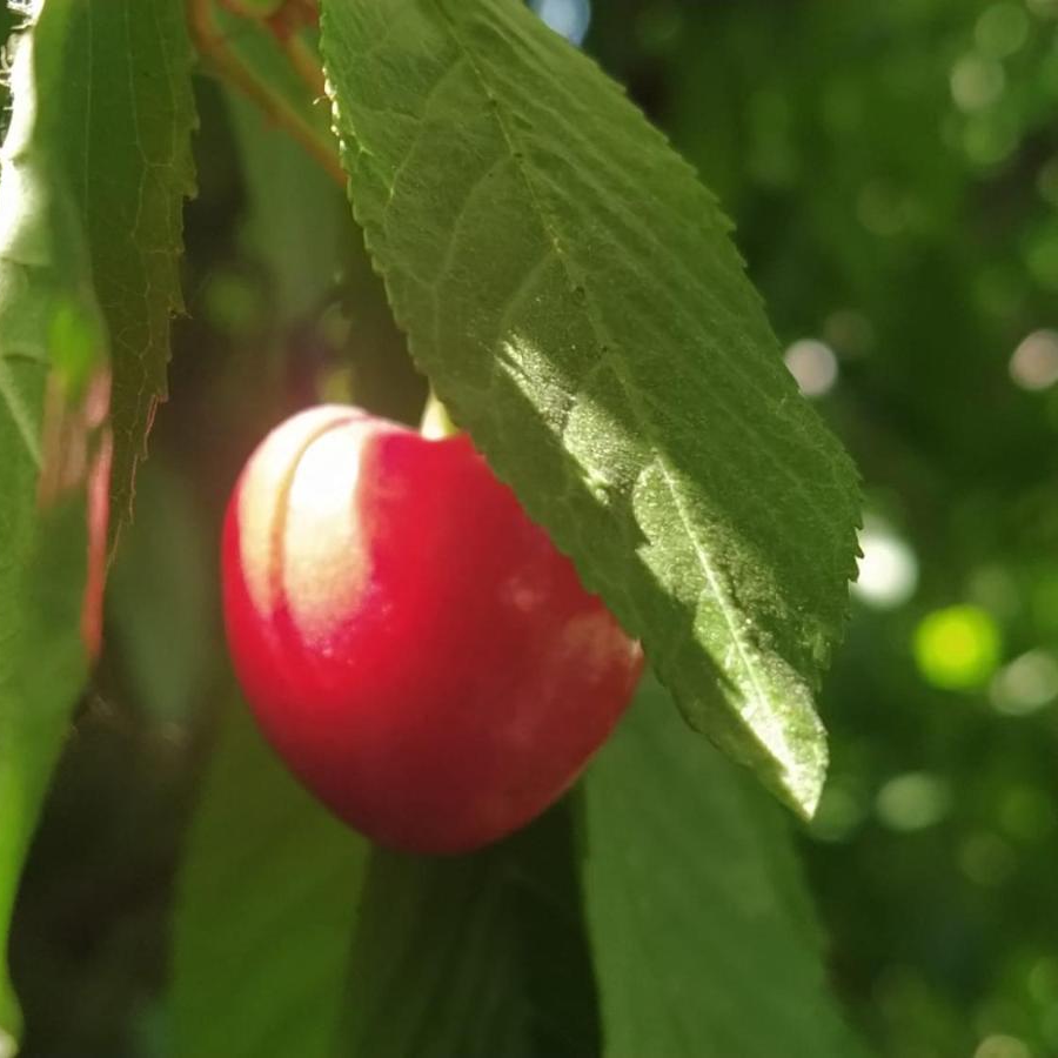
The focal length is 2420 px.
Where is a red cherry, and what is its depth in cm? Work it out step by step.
Position in the image: (412, 634)
Edge pixels: (268, 439), (538, 811)
Size in the image = √((538 − 268)² + (811 − 439)²) = 460 px
True size ≈ 2.2 cm
Distance from the camera = focal length × true size ÷ size in the image = 2420 × 2.2 ÷ 460 = 11.6 cm
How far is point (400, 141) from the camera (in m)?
0.102
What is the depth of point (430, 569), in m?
0.114
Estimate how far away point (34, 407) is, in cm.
8.9
